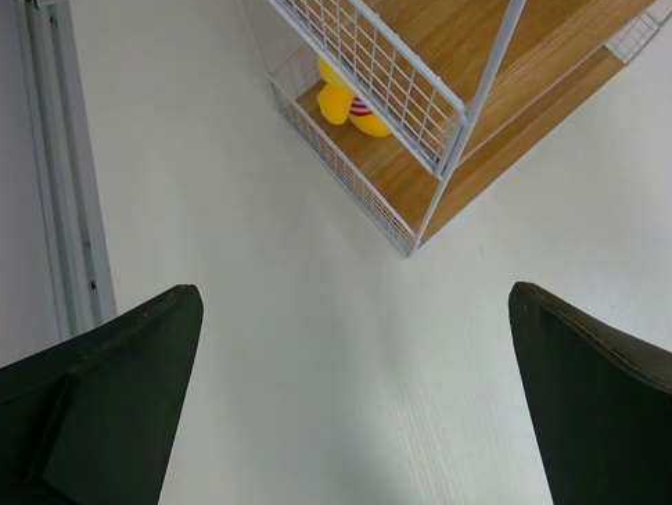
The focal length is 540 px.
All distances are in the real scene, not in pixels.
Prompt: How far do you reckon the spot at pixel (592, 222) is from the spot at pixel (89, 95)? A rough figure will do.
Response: 52cm

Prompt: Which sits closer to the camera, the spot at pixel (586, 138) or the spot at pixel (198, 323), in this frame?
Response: The spot at pixel (198, 323)

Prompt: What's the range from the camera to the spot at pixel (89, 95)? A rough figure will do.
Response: 56cm

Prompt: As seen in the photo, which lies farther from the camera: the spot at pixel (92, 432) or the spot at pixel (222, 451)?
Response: The spot at pixel (222, 451)

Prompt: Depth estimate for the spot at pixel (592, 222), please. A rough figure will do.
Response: 51cm

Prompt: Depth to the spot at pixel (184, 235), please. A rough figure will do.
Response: 53cm

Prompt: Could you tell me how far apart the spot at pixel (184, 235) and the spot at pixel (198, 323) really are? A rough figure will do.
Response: 39cm

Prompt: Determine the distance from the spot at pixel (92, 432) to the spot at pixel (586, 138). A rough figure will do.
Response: 54cm

